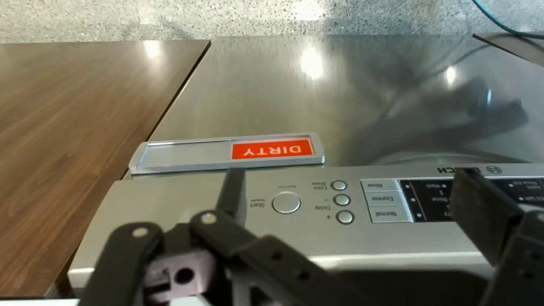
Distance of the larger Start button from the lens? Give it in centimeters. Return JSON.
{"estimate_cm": 28.5}
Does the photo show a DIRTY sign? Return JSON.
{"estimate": true}
